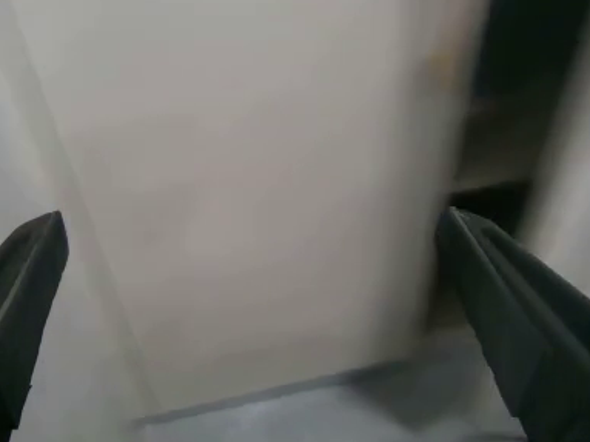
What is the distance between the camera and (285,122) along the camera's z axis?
0.49 meters

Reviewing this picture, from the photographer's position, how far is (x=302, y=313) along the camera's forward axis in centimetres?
68.8

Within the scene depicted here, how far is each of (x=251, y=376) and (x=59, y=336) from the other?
0.37 m

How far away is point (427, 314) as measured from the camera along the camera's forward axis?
30.33 inches

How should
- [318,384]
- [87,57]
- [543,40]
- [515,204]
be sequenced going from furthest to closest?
[318,384], [515,204], [543,40], [87,57]

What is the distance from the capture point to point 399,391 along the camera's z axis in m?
0.86

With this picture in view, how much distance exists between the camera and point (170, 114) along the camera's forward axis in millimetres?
453

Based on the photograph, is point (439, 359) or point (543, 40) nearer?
point (543, 40)

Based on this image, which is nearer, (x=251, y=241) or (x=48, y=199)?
(x=48, y=199)

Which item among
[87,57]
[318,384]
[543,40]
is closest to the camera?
[87,57]

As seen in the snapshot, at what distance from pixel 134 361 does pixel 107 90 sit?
39.0cm

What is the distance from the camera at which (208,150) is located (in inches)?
19.20

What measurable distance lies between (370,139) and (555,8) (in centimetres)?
19.5

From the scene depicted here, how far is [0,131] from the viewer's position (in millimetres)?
397

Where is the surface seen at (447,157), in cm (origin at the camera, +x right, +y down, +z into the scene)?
(16.4, -6.8, 58.4)

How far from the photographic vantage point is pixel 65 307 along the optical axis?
1.606 ft

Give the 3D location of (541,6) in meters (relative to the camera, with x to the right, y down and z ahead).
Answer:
(0.219, -0.193, 0.500)

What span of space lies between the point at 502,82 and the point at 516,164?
11.5cm

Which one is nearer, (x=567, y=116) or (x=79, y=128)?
(x=79, y=128)

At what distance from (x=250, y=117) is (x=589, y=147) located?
0.41 metres

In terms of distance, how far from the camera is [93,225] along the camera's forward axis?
49.9 centimetres

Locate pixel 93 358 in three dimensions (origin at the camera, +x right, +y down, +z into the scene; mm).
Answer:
(-233, 159, 545)

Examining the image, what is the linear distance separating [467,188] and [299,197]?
0.670ft
